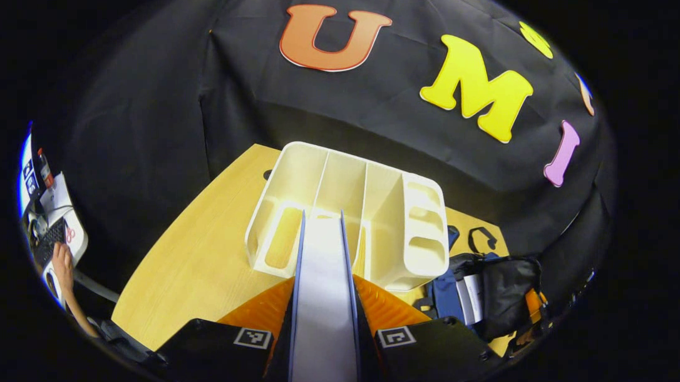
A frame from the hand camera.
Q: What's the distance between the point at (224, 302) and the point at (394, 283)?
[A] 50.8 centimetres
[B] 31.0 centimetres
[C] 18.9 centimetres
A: B
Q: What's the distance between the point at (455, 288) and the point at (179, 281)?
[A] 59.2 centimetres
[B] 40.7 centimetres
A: A
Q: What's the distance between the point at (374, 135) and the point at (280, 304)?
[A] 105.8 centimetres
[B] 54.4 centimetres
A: B
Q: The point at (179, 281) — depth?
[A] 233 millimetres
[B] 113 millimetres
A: A
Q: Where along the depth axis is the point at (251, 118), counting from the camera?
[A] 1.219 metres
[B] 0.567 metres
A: B
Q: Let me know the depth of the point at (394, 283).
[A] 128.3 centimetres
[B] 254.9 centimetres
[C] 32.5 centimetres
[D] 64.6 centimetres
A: C
